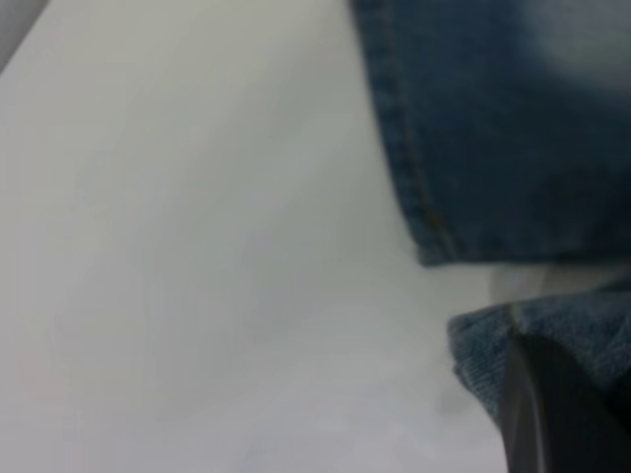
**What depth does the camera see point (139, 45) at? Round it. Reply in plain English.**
37 centimetres from the camera.

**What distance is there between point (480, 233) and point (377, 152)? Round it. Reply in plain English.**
About 7 centimetres apart.

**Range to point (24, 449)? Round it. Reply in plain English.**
About 38 centimetres from the camera.

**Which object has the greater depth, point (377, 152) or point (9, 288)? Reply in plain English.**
It would be point (9, 288).

